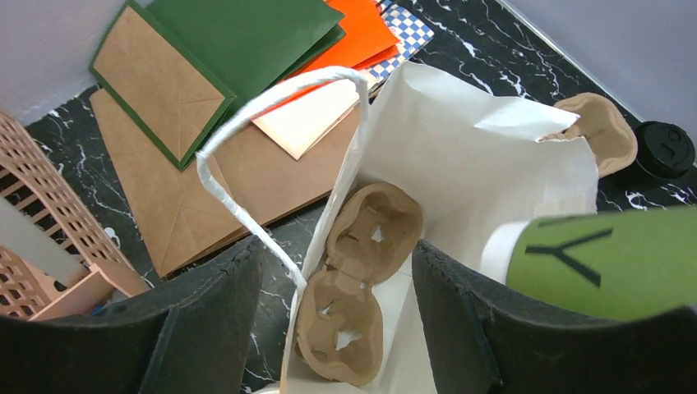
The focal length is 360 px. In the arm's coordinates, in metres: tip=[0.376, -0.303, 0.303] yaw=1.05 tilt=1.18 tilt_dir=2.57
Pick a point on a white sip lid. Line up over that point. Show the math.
White sip lid: at (497, 254)
Spot straight below the gripper: (312, 279)
Offset right in the image ≈ 0.066 m
Offset up in the image ≈ -0.005 m (as if seen from straight overhead; perspective puts the point's pixel above the landing spot)
Image right, in the arm's axes = (cos(yaw), sin(yaw)) = (cos(1.05), sin(1.05)) = (0.498, 0.867)
Image up, in the arm's axes = (-sin(yaw), cos(yaw)) = (-0.867, 0.498)
Move = offset right · image right + offset up · image up = 0.066 · (0.498, 0.867) + (-0.005) · (-0.867, 0.498) = (0.037, 0.055) m
Target = tip + move = (0.376, -0.303) + (0.037, 0.055) = (0.413, -0.248) m
Distance to move = √(0.037² + 0.055²) = 0.066 m
Already lined up (within 0.02 m)? 0.066 ≥ 0.02, so no
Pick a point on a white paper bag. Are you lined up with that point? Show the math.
White paper bag: at (444, 143)
Spot straight below the gripper: (312, 279)
Offset right in the image ≈ 0.086 m
Offset up in the image ≈ 0.089 m
Image right, in the arm's axes = (cos(yaw), sin(yaw)) = (cos(1.05), sin(1.05)) = (0.498, 0.867)
Image up, in the arm's axes = (-sin(yaw), cos(yaw)) = (-0.867, 0.498)
Move = offset right · image right + offset up · image up = 0.086 · (0.498, 0.867) + 0.089 · (-0.867, 0.498) = (-0.034, 0.119) m
Target = tip + move = (0.376, -0.303) + (-0.034, 0.119) = (0.342, -0.184) m
Distance to move = √((-0.034)² + 0.119²) = 0.124 m
Lined up (within 0.02 m)? 0.124 ≥ 0.02, so no
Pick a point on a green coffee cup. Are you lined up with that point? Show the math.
Green coffee cup: at (606, 264)
Spot straight below the gripper: (312, 279)
Offset right in the image ≈ 0.080 m
Offset up in the image ≈ -0.014 m (as if seen from straight overhead; perspective puts the point's pixel above the landing spot)
Image right, in the arm's axes = (cos(yaw), sin(yaw)) = (cos(1.05), sin(1.05)) = (0.498, 0.867)
Image up, in the arm's axes = (-sin(yaw), cos(yaw)) = (-0.867, 0.498)
Move = offset right · image right + offset up · image up = 0.080 · (0.498, 0.867) + (-0.014) · (-0.867, 0.498) = (0.052, 0.062) m
Target = tip + move = (0.376, -0.303) + (0.052, 0.062) = (0.428, -0.241) m
Distance to move = √(0.052² + 0.062²) = 0.081 m
Lined up (within 0.02 m)? 0.081 ≥ 0.02, so no
